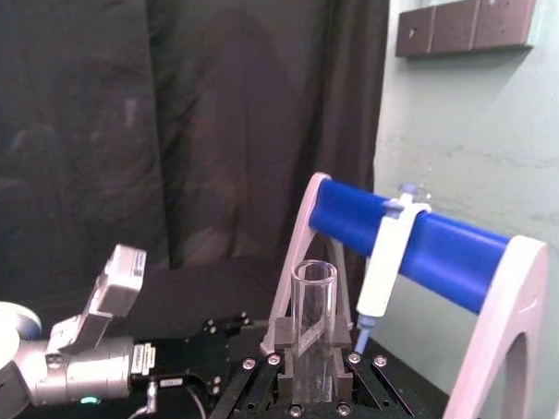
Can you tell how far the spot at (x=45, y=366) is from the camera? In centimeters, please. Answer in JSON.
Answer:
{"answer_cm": 32.1}
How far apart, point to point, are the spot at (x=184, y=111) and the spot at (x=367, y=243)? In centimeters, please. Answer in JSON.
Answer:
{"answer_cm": 47.7}
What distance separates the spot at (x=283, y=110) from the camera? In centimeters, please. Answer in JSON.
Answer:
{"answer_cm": 79.9}
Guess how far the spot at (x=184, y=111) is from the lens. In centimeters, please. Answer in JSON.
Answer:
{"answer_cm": 71.8}
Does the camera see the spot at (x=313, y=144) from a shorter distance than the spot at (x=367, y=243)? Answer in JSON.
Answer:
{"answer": false}
